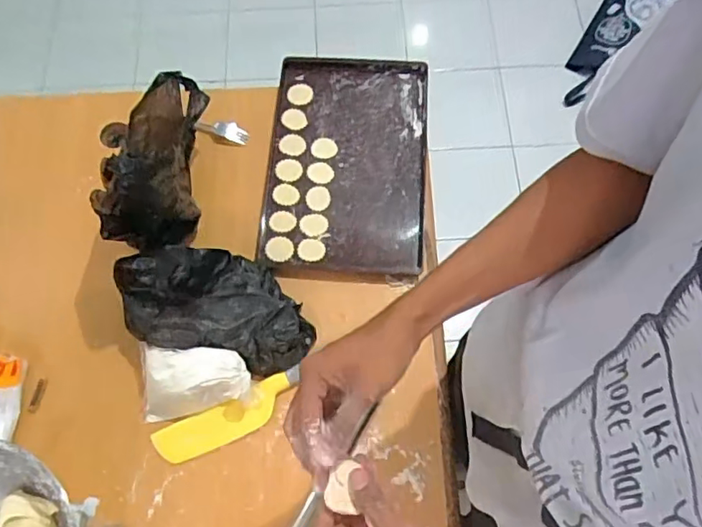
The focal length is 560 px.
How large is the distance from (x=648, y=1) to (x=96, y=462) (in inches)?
81.42

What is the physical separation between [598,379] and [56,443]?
667 mm

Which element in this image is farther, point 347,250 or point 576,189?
point 347,250

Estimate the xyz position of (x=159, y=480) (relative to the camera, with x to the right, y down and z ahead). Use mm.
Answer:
(-245, 278, 721)

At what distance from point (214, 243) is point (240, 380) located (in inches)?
9.47

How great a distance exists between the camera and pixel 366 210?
86.2cm

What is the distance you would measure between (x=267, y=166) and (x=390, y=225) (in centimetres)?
21.2

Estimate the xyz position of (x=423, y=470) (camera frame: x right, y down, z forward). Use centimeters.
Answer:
(9.3, 26.8, 72.8)

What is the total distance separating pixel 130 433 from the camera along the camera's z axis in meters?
0.74

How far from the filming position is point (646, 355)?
0.35 meters

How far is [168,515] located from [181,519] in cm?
1.8

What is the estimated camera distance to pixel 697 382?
0.31 metres

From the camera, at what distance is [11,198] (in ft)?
2.75

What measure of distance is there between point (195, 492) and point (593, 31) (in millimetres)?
1871

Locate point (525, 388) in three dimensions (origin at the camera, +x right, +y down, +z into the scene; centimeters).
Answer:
(14.6, 10.4, 47.2)

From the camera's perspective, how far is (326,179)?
2.861 feet

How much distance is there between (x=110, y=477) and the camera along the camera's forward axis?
0.72 m

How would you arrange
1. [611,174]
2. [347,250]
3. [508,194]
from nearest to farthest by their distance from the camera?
[611,174]
[347,250]
[508,194]

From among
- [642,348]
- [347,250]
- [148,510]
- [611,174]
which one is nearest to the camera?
[642,348]

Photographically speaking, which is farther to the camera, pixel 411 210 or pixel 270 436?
pixel 411 210

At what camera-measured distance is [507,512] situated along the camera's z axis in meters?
0.55

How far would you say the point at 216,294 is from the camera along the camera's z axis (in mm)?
724

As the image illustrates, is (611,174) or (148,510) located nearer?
(611,174)
